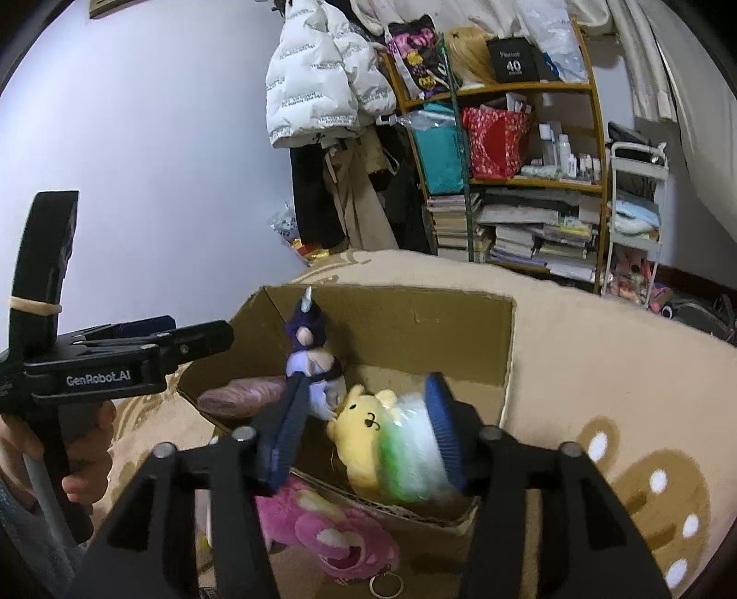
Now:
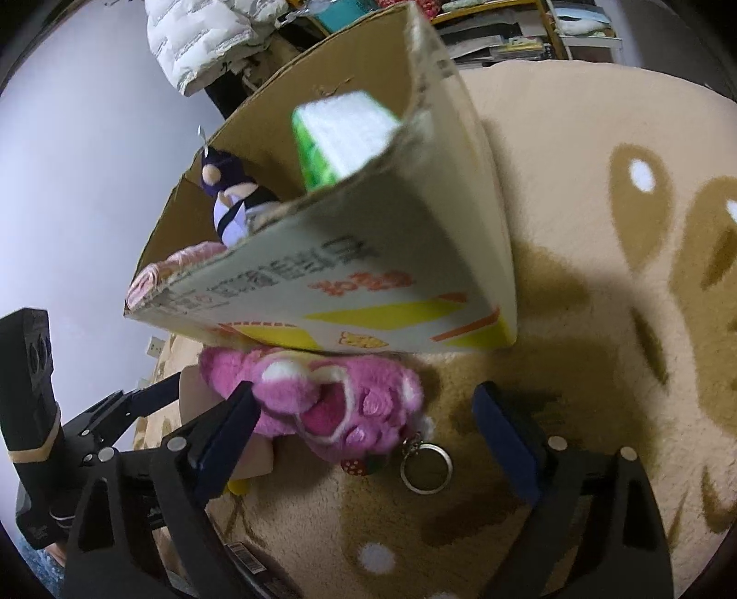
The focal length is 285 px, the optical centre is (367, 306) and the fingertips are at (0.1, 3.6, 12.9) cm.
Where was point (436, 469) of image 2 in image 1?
[393, 586]
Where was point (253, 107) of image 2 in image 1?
[355, 290]
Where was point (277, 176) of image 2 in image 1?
[342, 338]
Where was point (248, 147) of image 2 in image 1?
[333, 310]
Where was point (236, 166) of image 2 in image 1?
[321, 326]
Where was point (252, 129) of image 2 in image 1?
[344, 301]
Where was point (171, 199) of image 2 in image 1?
[248, 303]
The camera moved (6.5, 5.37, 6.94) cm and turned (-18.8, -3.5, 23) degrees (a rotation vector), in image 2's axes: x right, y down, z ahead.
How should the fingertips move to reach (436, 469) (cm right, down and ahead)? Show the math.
Match in image 1: (393, 586)
Lens distortion: too large to triangulate
Depth by eye ≈ 11.1 cm
Right of the camera ≈ 3.2 cm
Down from the camera ≈ 7.4 cm
From the fingertips = (right, down, depth) - fingertips = (3.2, 7.4, 11.1) - (0.1, 3.6, 12.9) = (3.1, 3.8, -1.8) cm
Is that point where the fingertips would close? no
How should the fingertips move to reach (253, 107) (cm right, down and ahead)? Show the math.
Match in image 1: (355, 290)
Lens distortion: too large to triangulate
Depth by eye ≈ 14.9 cm
Right of the camera ≈ -7.9 cm
Down from the camera ≈ -13.7 cm
From the fingertips = (right, down, depth) - fingertips = (-7.9, -13.7, 14.9) - (0.1, 3.6, 12.9) = (-8.0, -17.3, 2.0) cm
Is that point where the fingertips would close? no
